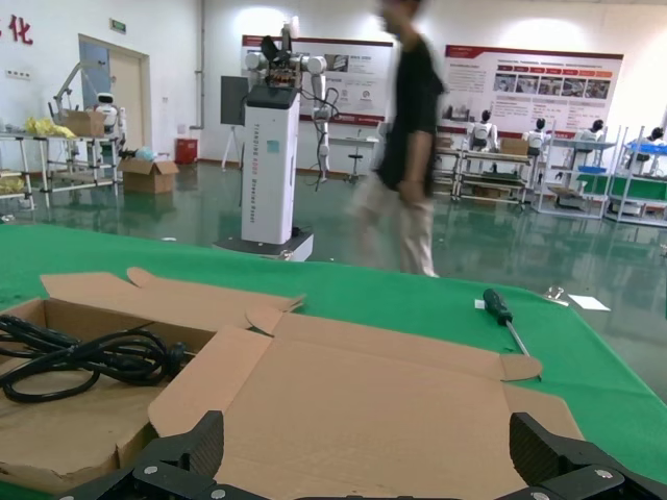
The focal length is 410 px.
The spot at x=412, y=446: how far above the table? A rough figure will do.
It's 5 centimeters up.

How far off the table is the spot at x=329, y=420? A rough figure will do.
It's 5 centimeters up.

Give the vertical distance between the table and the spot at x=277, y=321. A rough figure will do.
Its height is 6 centimeters.

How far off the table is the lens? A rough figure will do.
The camera is at 27 centimeters.

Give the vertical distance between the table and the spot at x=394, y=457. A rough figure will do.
It's 5 centimeters up.

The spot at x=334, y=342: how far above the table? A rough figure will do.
Its height is 6 centimeters.

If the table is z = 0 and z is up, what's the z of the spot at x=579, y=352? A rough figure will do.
Its height is 0 centimeters.

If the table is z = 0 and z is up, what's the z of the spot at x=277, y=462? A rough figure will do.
It's 5 centimeters up.

